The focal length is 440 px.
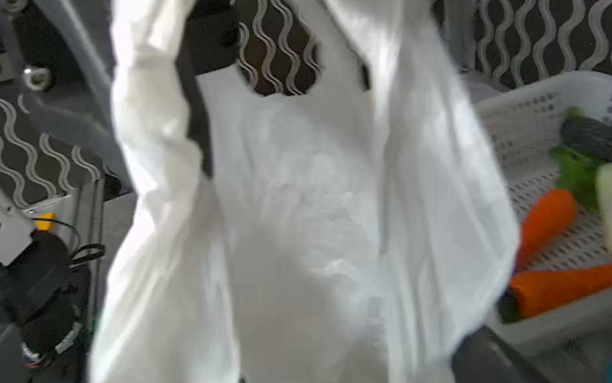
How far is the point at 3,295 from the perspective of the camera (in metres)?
0.436

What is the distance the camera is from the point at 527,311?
18.72 inches

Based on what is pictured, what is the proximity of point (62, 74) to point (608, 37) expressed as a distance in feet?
2.390

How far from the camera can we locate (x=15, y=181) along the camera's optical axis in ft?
2.350

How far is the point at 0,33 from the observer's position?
0.095m

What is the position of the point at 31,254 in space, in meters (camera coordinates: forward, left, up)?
(0.453, 0.294, -0.063)

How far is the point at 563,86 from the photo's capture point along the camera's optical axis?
609 mm

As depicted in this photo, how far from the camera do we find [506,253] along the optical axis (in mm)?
92

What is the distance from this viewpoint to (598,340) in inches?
18.96

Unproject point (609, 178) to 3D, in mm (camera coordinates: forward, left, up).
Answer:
(553, -328, 21)

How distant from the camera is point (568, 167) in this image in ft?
1.957

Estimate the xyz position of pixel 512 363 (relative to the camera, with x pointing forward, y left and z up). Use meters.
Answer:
(0.093, -0.036, -0.027)

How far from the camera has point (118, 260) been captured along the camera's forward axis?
0.068 m
